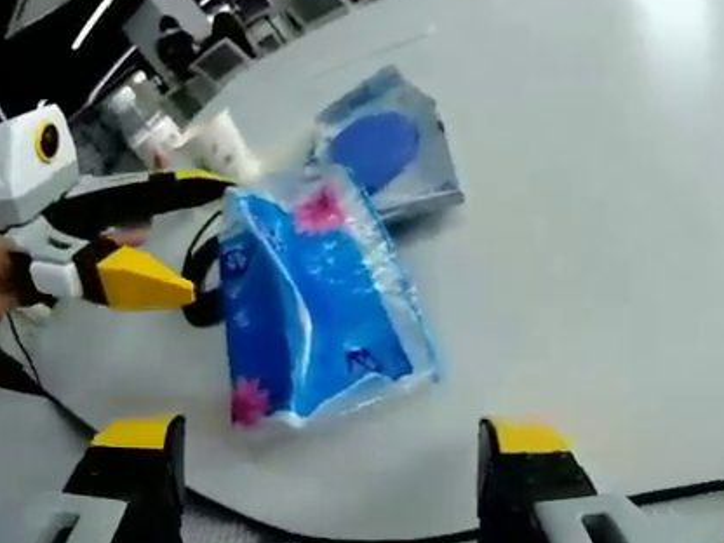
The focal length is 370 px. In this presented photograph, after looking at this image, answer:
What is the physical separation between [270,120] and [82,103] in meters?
5.483

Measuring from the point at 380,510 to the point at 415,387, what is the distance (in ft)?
0.186

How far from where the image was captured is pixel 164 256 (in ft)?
1.260

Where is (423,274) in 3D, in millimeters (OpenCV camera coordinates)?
(33, 1, 196)

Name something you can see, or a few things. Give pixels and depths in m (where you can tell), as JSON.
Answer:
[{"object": "tissue pack", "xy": [329, 305], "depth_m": 0.179}, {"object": "white round bench", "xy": [651, 181]}]

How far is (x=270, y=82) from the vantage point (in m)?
0.723

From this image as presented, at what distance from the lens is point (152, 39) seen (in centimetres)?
378.2

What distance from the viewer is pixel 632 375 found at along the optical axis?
0.111 meters

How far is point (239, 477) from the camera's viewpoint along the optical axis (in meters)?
0.162

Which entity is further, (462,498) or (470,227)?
(470,227)

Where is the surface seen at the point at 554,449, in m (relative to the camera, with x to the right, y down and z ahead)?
(0.047, 0.043, 0.073)

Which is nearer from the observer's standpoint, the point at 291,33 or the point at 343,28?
the point at 343,28

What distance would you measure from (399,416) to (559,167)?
166 mm

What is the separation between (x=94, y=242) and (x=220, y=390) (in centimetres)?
11.7

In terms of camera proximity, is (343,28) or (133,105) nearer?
(133,105)

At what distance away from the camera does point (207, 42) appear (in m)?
2.672

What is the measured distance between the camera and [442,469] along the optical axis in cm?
12.8

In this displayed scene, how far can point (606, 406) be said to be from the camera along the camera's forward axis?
111 mm
